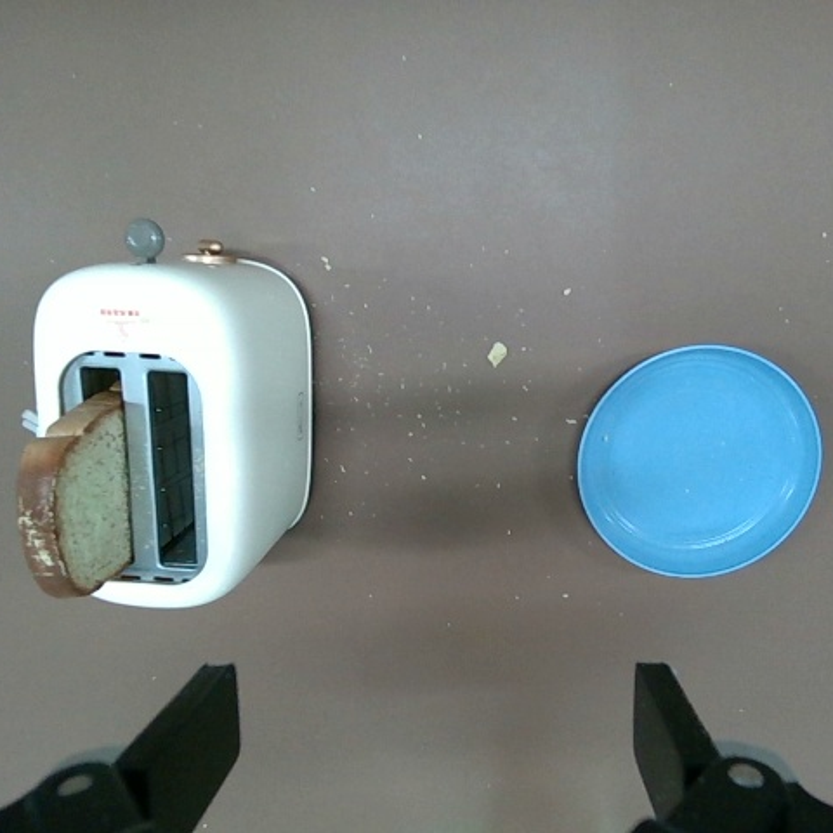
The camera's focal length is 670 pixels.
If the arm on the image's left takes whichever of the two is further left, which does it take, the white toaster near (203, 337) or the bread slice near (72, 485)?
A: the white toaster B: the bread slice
B
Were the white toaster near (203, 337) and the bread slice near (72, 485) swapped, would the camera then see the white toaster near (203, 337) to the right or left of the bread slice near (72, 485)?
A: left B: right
A
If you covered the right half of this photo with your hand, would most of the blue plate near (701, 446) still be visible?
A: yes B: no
B
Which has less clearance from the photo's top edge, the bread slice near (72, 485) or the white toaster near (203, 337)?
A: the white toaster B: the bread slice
A
